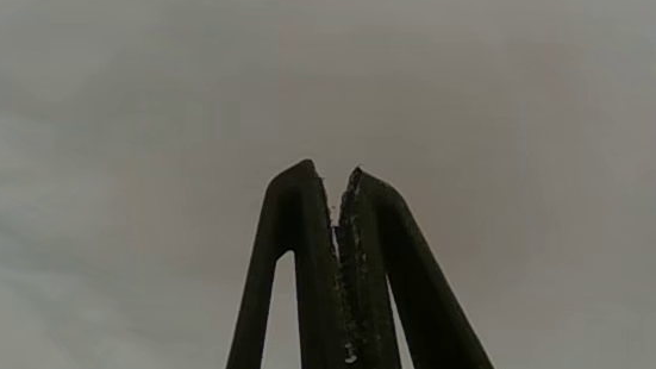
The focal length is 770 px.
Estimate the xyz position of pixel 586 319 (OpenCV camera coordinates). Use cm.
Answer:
(5.7, 3.0, 17.2)

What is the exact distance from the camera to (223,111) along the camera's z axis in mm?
155

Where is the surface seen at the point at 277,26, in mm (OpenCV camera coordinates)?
(-10, -30, 151)

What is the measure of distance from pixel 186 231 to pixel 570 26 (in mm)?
87

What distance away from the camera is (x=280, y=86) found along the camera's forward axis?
0.505 ft

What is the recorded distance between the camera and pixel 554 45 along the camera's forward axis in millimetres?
153

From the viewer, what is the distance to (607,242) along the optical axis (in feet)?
0.545

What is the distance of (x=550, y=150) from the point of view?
6.27 inches

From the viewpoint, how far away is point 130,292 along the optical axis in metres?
0.168

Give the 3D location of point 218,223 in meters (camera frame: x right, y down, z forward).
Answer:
(-0.023, 0.008, 0.163)

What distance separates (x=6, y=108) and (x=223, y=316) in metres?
0.064

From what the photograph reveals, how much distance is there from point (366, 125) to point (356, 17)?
21 mm

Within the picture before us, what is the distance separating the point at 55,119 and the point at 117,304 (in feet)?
0.143

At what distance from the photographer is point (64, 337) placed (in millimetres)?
173

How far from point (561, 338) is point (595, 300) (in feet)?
0.038

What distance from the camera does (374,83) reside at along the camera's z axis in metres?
0.154

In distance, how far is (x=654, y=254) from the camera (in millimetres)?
167
